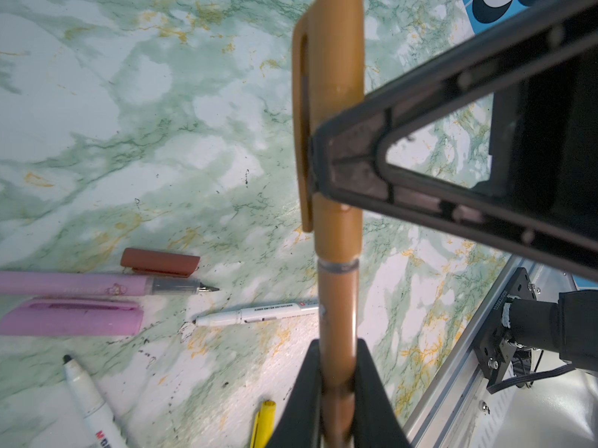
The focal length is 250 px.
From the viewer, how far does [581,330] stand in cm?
26.2

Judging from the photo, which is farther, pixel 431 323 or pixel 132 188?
pixel 431 323

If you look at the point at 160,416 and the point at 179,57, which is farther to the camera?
the point at 179,57

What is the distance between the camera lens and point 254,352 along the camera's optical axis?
0.676 feet

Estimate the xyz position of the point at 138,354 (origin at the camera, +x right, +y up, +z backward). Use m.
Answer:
(-0.097, -0.075, -0.178)

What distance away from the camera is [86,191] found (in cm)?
17.6

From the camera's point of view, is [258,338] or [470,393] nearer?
[258,338]

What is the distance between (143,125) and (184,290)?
4.39 inches

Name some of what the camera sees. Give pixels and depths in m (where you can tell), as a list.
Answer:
- tan cap (331, 85)
- pink cap (71, 322): 0.160 m
- yellow cap (263, 423): 0.196 m
- tan pen (337, 310)
- reddish-brown cap (160, 261): 0.179 m
- pink pen (59, 282): 0.161 m

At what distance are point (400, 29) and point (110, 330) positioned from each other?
1.438 ft

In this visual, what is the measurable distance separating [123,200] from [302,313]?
147 millimetres

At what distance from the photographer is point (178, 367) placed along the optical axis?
0.186m

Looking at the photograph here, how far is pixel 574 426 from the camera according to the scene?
415 millimetres

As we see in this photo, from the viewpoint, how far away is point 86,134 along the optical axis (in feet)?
0.584

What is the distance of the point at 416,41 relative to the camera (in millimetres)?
343

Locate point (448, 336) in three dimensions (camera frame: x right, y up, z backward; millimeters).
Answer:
(190, -134, -301)

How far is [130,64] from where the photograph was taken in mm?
191

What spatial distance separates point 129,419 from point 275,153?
194mm
